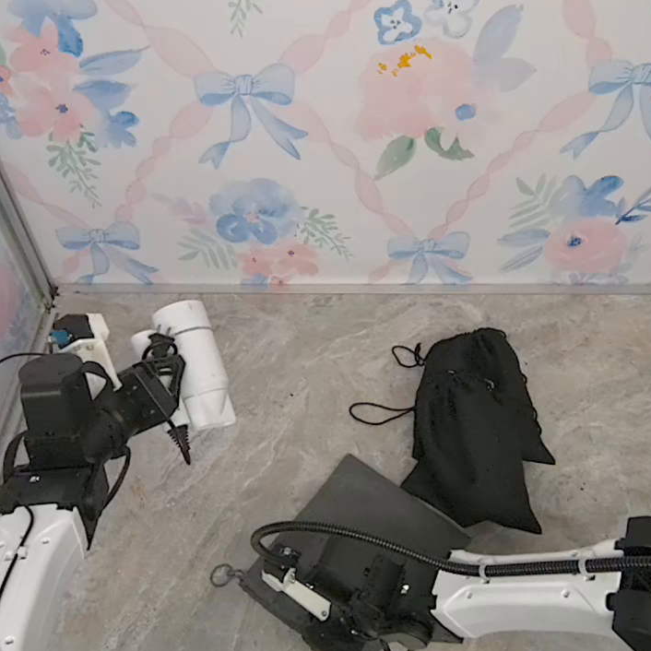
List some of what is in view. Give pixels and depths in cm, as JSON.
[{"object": "plain black drawstring pouch", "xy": [495, 363], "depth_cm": 102.6}]
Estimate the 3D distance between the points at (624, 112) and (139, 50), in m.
0.693
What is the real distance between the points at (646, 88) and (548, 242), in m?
0.291
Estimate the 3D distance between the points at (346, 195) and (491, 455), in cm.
48.0
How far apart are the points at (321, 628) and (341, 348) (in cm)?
50.4
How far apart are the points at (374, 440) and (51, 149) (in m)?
0.658
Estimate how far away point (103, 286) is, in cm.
125.0
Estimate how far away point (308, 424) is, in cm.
105.4
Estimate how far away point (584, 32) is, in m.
0.916
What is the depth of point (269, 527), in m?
0.660
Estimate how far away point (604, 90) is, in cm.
98.1
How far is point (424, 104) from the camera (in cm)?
99.8
